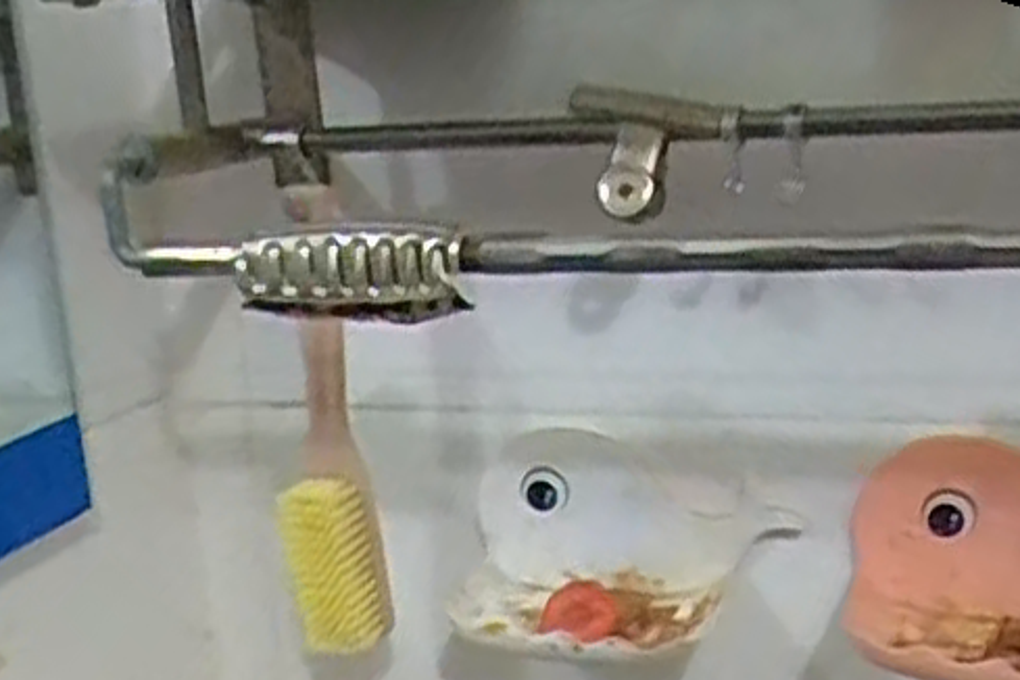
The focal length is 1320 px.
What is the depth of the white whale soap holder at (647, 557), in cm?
63.8
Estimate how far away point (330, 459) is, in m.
0.618
